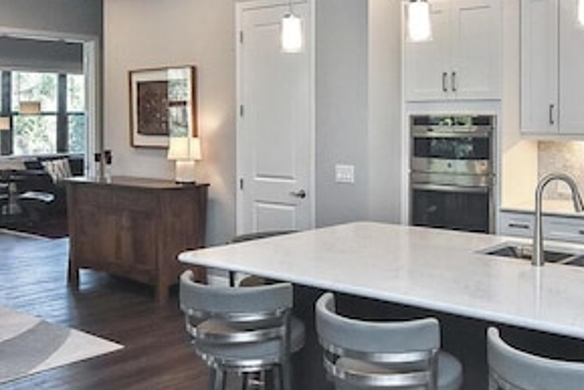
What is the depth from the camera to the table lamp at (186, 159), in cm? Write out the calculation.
Edge pixels: (184, 136), (184, 183)
Physical size across the line of sight ≈ 38.4 cm
Size in pixels = 183 − 136 = 47 px
Focal length ≈ 750 px
Depth = focal length × physical size / size in pixels = 750 × 38.4 / 47 = 612.8 cm
